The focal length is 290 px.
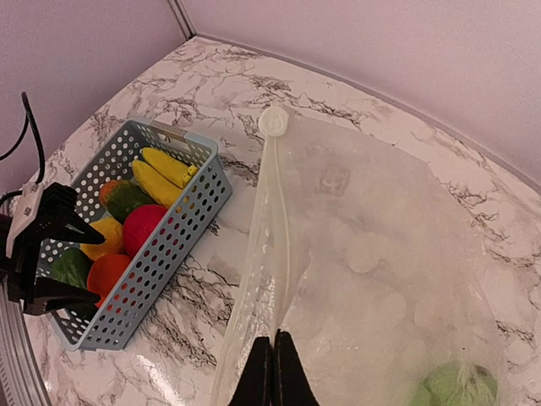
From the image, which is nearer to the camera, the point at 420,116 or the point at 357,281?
the point at 357,281

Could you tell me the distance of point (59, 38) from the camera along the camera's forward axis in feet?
1.736

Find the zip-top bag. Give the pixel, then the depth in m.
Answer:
(380, 237), 0.297 m

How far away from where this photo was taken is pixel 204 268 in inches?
13.56

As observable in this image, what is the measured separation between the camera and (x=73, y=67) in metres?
0.598

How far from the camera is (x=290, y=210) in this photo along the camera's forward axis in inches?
12.85

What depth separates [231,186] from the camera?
0.382 m

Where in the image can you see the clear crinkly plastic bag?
(380, 254)

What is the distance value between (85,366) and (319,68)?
0.628 meters

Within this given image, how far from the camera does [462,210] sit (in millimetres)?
294

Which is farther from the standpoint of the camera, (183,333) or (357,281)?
(183,333)

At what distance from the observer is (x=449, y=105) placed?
0.347m

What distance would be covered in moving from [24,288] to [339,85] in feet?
1.701

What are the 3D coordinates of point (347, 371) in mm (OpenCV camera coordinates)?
(78, 160, 233)

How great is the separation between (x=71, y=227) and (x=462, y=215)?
0.485 metres

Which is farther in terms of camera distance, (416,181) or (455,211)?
(416,181)

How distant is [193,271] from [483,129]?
1.434 ft

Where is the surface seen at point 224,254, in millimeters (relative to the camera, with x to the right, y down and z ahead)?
(-47, 65, 348)

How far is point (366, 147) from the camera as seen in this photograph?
368mm
